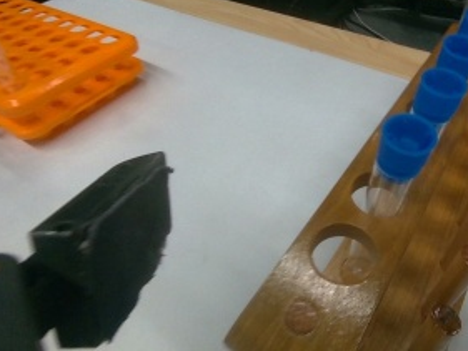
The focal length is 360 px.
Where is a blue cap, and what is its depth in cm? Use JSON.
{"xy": [408, 135], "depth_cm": 11.1}
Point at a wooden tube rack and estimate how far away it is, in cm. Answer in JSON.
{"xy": [322, 310], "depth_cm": 11.0}
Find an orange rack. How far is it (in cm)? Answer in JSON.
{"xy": [75, 65], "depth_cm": 29.3}
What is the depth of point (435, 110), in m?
0.126
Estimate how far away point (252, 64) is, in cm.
37.5
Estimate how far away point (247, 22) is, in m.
0.490
